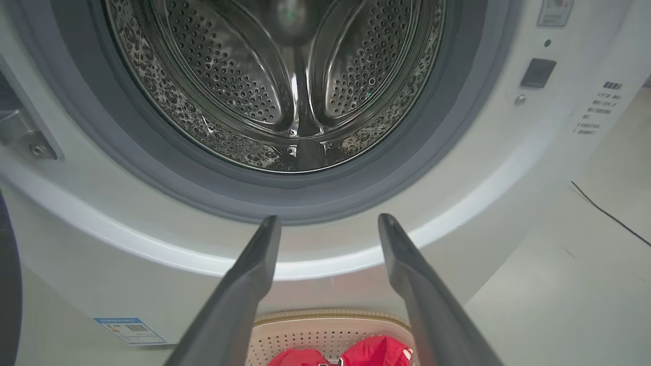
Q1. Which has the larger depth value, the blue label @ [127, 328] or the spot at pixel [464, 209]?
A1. The blue label @ [127, 328].

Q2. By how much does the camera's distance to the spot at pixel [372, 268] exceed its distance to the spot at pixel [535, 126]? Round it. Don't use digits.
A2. Ten centimetres.

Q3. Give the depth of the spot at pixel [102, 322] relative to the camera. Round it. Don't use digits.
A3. Thirty-three centimetres.

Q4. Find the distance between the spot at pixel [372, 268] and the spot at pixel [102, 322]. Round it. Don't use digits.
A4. Thirty-nine centimetres.

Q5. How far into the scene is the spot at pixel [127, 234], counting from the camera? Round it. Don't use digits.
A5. Twenty-four centimetres.

